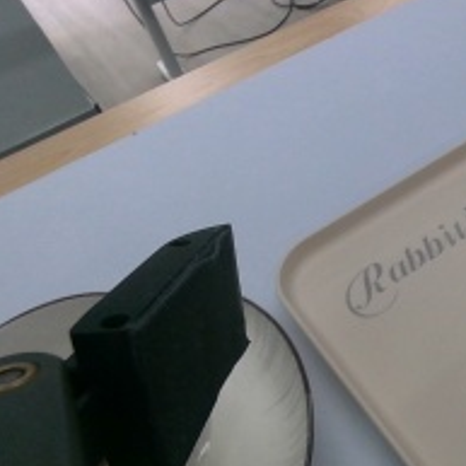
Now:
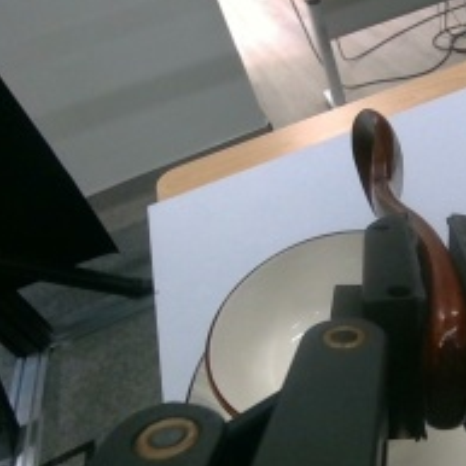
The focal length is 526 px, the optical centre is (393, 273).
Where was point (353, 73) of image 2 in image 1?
[189, 39]
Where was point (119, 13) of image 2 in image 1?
out of view
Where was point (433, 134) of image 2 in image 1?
[222, 131]
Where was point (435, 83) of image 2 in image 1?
[233, 65]
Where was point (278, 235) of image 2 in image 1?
[40, 277]
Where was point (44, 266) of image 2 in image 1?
out of view
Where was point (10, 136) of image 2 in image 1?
out of view
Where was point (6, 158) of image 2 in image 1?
out of view
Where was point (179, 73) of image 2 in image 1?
out of view
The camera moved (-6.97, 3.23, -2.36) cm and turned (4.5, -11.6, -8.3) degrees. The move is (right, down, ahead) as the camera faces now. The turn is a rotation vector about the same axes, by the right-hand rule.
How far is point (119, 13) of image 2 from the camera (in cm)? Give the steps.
Same point in image 1: out of view, so can't triangulate
Depth ≈ 146.5 cm
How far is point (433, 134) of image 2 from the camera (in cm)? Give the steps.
Same point in image 1: (222, 131)
Lens distortion: small
Without the rotation = (222, 131) rotated by (-4.5, 11.6, 8.3) degrees = (353, 165)
Shift in x = 353 − 433 = -80 px
Pixels from centre = 353 − 393 = -40 px
Depth = (focal length × move right − pixels from centre × move ahead) ÷ shift = (526 × (-6.97) − (-40) × (-2.36)) ÷ (-80) = (-3666.22 − 94.4) ÷ (-80) = -3760.62 ÷ (-80) = 47.0 cm
